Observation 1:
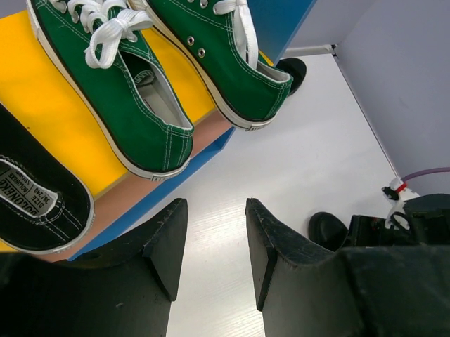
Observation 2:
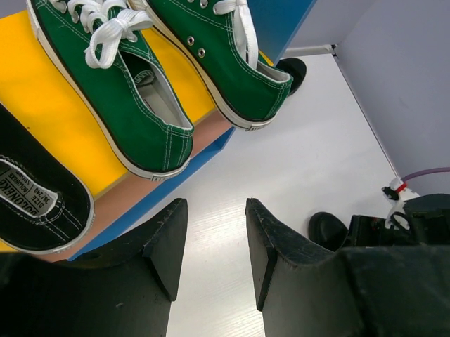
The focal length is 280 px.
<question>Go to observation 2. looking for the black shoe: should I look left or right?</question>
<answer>left</answer>
